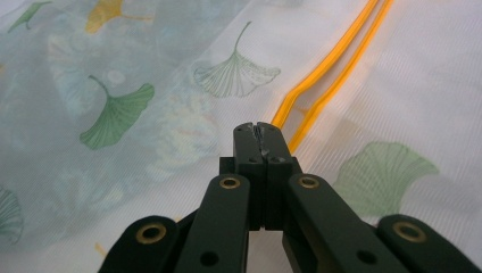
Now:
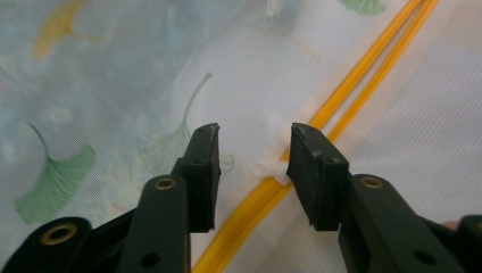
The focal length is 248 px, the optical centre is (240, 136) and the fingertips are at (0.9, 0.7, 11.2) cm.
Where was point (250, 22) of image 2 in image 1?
out of view
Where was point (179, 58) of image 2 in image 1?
[217, 25]
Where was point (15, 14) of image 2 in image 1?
[65, 7]
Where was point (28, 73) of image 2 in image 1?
[83, 46]
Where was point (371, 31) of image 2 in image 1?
out of view
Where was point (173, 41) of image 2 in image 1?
[210, 15]
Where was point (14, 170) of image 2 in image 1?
[81, 118]
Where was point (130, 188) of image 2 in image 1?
[191, 113]
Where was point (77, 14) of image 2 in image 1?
[125, 1]
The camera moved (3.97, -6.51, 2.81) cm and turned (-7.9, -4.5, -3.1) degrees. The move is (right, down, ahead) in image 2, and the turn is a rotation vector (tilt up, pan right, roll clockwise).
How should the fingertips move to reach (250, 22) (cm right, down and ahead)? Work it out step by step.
Same point in image 1: out of view, so can't triangulate
Depth by eye ≈ 15.3 cm
Right of the camera = (x - centre x) · depth / focal length = (250 - 240) · 15.3 / 248 = 0.6 cm
Down from the camera = (y - centre y) · depth / focal length = (22 - 136) · 15.3 / 248 = -7.0 cm
Offset = (right, down, depth) - fingertips = (0.6, -7.0, 15.3) - (0.9, 0.7, 11.2) = (-0.3, -7.7, 4.1) cm
Between the fingers? no
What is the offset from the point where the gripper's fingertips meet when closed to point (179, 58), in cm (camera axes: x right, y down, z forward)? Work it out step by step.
Same point in image 1: (217, 25)
Lens distortion: small
Corrected for the turn = (217, 25) rotated by (7.9, 4.5, 3.1) degrees = (243, -19)
Parallax in y = -19 - 58 = -77 px
Pixels from centre = -19 - 136 = -155 px
Depth = (focal length · move down - pixels from centre · move ahead) / parallax = (248 · (-6.51) - (-155) · 2.81) / (-77) = (-1614.48 - (-435.55)) / (-77) = -1178.93 / (-77) = 15.3 cm
Right of the camera = (x - centre x) · depth / focal length = (179 - 240) · 15.3 / 248 = -3.8 cm
Down from the camera = (y - centre y) · depth / focal length = (58 - 136) · 15.3 / 248 = -4.8 cm
Offset = (right, down, depth) - fingertips = (-3.8, -4.8, 15.3) - (0.9, 0.7, 11.2) = (-4.7, -5.5, 4.1) cm
Between the fingers? no
